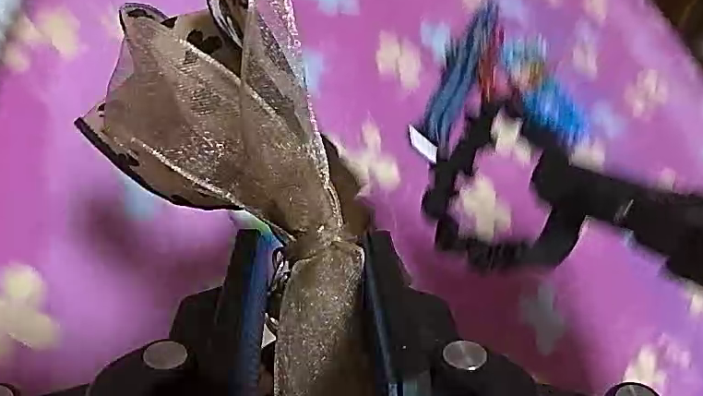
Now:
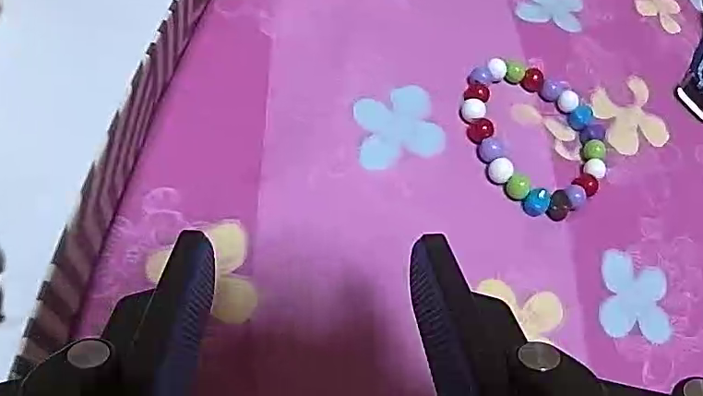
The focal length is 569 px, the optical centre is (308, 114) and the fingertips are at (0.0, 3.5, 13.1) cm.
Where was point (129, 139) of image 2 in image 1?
out of view
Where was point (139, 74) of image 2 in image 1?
out of view
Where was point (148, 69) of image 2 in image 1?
out of view
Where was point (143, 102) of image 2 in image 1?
out of view
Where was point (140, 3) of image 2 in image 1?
out of view
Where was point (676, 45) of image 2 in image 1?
[414, 93]
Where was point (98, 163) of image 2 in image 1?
out of view
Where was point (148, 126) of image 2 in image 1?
out of view
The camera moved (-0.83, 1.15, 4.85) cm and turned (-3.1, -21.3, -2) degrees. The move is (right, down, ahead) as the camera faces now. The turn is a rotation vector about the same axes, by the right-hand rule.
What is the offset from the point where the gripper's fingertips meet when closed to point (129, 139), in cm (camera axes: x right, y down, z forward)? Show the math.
In image 1: out of view, so can't triangulate
Depth by eye ≈ 17.6 cm
Right of the camera ≈ -5.7 cm
Down from the camera ≈ 0.8 cm
From the fingertips = (right, down, depth) - fingertips = (-5.7, 0.8, 17.6) - (0.0, 3.5, 13.1) = (-5.7, -2.7, 4.5) cm
Would closing now pinch that exact spot? no
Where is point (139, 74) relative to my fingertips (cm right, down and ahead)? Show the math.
In image 1: out of view, so can't triangulate
Depth by eye ≈ 16.9 cm
Right of the camera ≈ -5.2 cm
Down from the camera ≈ -1.2 cm
From the fingertips = (right, down, depth) - fingertips = (-5.2, -1.2, 16.9) - (0.0, 3.5, 13.1) = (-5.2, -4.7, 3.8) cm
Would closing now pinch that exact spot? no
